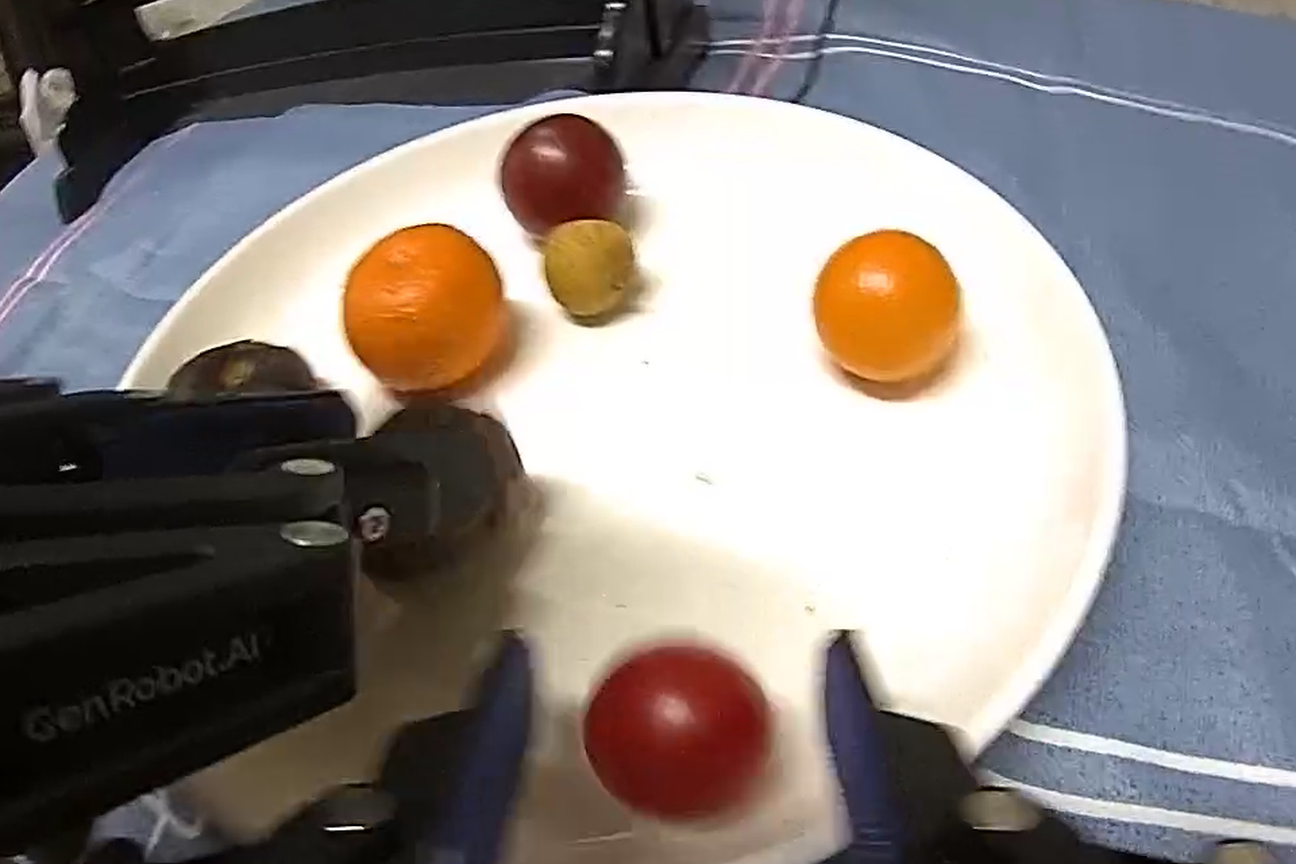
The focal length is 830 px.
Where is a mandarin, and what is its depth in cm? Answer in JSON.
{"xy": [423, 294], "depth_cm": 20.1}
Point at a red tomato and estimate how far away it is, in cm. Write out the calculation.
Location: (566, 159)
Edge pixels: (501, 186), (621, 158)
Size in pixels = sqrt((621 - 501)^2 + (186 - 158)^2) = 123 px
Real size ≈ 3.8 cm
Distance from the camera = focal length * real size / size in pixels = 830 * 3.8 / 123 = 25.6 cm
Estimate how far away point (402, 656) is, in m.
0.171
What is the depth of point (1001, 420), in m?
0.188
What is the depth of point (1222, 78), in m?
0.329
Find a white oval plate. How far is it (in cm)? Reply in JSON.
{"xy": [724, 494], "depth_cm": 19.2}
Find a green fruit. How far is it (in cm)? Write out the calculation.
Location: (589, 257)
Edge pixels: (585, 221), (594, 320)
Size in pixels = sqrt((594 - 585)^2 + (320 - 221)^2) = 99 px
Real size ≈ 2.8 cm
Distance from the camera = focal length * real size / size in pixels = 830 * 2.8 / 99 = 23.5 cm
